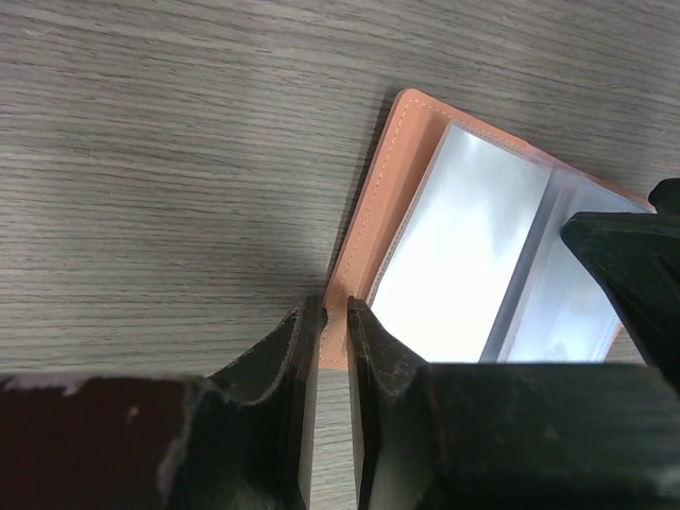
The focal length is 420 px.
The scene depth at the pale grey-white credit card @ <457, 244> is 16.1 cm.
Of the point at <640, 105> and the point at <140, 83>, the camera is farther from the point at <640, 105>.
Seen from the camera, the point at <45, 247> lies at a depth of 11.9 cm.
Taking depth into account, the point at <140, 83> and the pale grey-white credit card @ <457, 244> are 11.9 cm apart.
The camera's distance to the point at <220, 240> comes out to 13.6 cm.
Looking through the camera, the point at <2, 186> is about 11.2 cm away.
From the viewpoint of this photo, the point at <221, 233> is 13.5 cm away.
